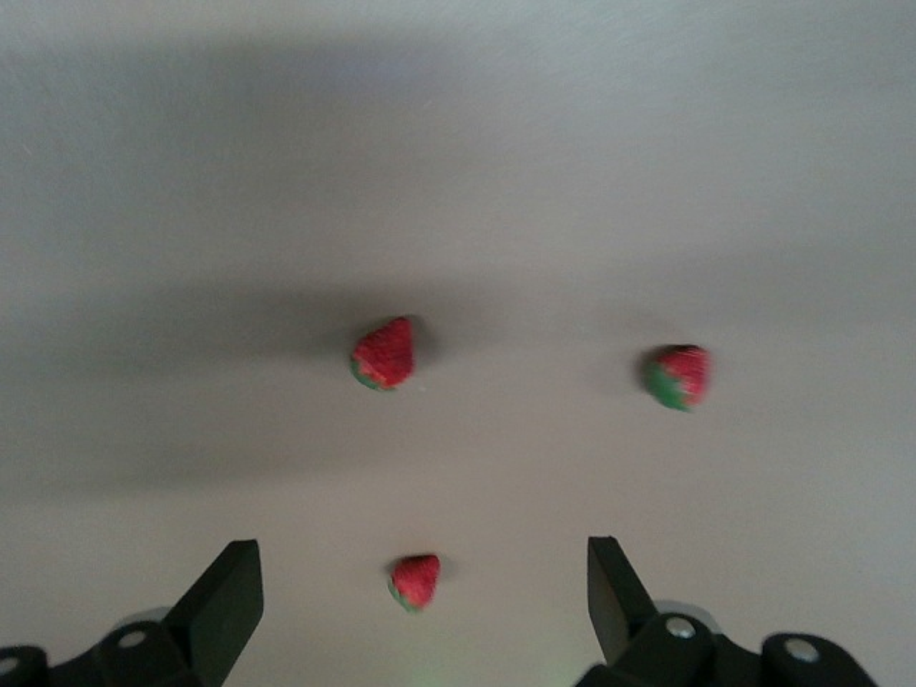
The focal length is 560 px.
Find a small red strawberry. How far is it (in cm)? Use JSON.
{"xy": [382, 354], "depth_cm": 27.8}
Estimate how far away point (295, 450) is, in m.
0.334
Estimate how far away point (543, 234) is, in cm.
27.3
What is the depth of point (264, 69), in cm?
23.3
